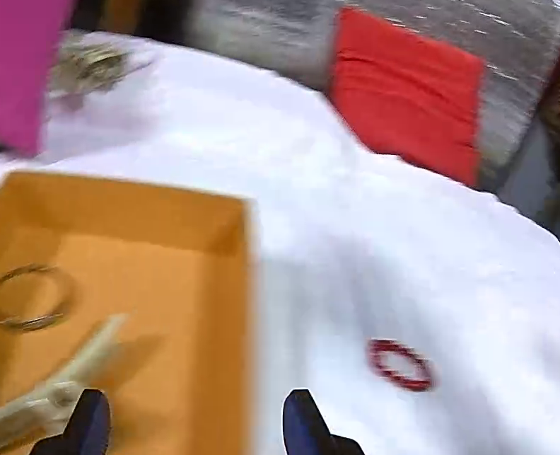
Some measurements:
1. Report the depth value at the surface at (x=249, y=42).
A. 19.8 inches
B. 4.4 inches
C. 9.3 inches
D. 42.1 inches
D
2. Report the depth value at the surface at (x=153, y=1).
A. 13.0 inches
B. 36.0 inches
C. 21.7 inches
B
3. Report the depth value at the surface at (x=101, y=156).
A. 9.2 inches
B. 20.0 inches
B
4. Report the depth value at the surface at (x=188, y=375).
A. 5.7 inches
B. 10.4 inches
B
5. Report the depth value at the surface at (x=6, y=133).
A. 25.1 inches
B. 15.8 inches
B
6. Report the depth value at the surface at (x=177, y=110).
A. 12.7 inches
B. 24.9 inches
B
